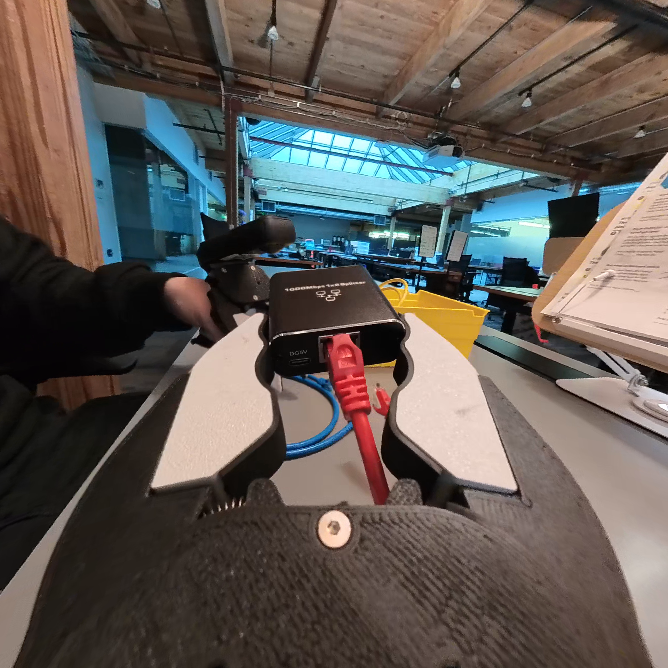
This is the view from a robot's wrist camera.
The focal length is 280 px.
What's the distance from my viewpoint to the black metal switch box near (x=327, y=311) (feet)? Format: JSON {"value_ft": 0.4}
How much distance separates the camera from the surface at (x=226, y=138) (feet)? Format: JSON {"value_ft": 15.1}
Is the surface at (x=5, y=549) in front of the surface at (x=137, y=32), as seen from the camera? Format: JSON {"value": true}
